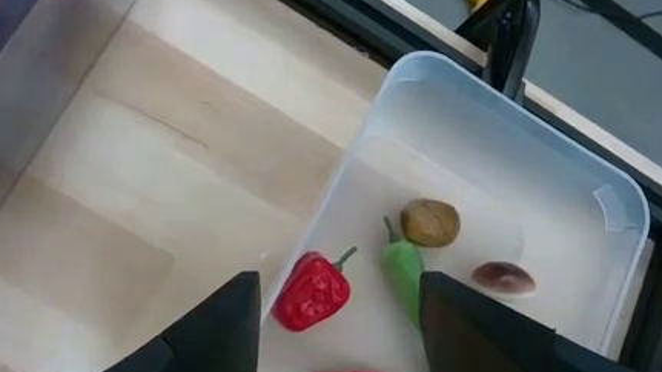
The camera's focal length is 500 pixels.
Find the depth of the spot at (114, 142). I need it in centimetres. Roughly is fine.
approximately 23 centimetres
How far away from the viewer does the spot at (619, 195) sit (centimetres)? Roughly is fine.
approximately 22 centimetres
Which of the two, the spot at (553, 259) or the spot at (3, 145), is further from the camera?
the spot at (553, 259)
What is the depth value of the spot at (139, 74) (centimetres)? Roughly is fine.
approximately 24 centimetres
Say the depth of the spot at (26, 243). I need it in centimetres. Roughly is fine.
approximately 21 centimetres
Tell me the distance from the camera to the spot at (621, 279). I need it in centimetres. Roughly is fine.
approximately 21 centimetres
